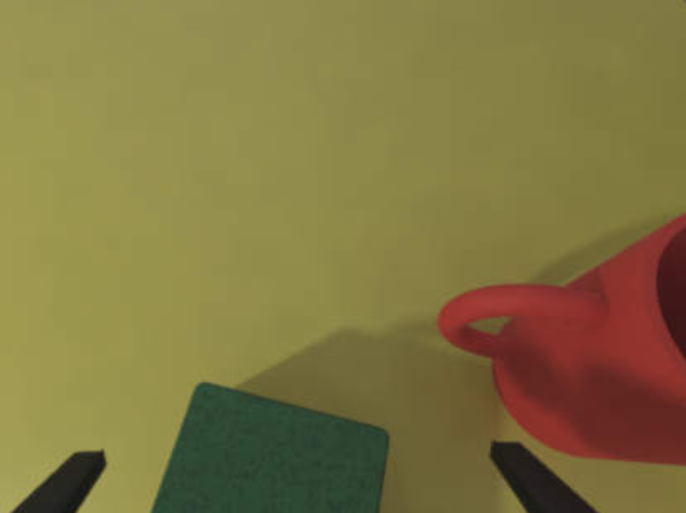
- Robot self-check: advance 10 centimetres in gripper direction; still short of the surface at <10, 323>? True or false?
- False
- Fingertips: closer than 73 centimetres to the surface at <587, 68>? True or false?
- True
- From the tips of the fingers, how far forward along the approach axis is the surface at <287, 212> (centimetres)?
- Around 12.1 centimetres forward.
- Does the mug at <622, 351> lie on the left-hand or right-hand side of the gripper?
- Right.
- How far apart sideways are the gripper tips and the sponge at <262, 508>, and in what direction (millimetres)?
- 12 millimetres left.
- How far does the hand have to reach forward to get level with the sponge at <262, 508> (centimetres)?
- Close to 0.6 centimetres.
